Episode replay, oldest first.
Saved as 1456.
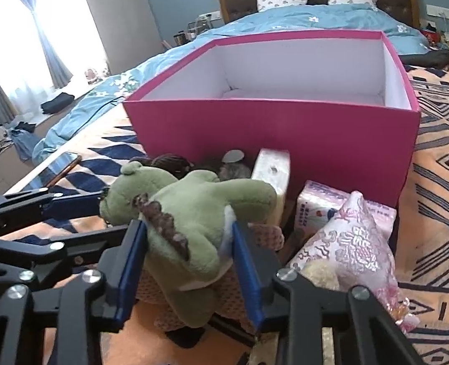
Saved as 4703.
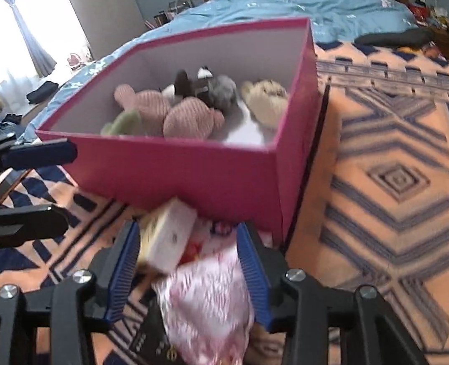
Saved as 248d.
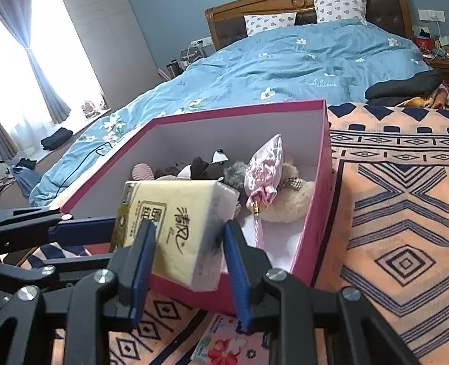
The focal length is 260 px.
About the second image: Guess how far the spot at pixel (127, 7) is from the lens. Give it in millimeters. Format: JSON {"value_mm": 2179}
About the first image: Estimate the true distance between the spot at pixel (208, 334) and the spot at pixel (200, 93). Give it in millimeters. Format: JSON {"value_mm": 335}
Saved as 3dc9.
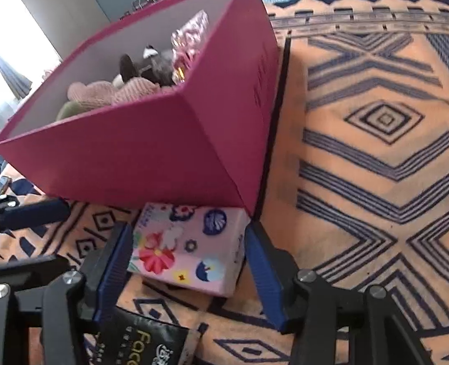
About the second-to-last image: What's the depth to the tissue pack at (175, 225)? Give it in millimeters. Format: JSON {"value_mm": 120}
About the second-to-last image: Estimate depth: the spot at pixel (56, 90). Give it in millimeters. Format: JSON {"value_mm": 2008}
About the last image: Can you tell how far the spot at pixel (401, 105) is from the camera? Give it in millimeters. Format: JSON {"value_mm": 173}
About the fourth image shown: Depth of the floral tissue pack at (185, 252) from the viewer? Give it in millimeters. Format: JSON {"value_mm": 144}
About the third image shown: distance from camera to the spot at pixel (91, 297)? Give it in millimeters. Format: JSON {"value_mm": 64}
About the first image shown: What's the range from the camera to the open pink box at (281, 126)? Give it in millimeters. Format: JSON {"value_mm": 186}
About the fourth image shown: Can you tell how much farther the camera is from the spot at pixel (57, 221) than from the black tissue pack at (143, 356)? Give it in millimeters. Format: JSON {"value_mm": 40}
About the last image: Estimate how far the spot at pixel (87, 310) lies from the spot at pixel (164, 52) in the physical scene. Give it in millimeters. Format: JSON {"value_mm": 279}
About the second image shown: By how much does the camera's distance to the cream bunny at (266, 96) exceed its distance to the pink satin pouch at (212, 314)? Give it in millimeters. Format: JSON {"value_mm": 137}
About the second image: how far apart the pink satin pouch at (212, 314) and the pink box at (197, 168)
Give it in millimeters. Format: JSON {"value_mm": 91}
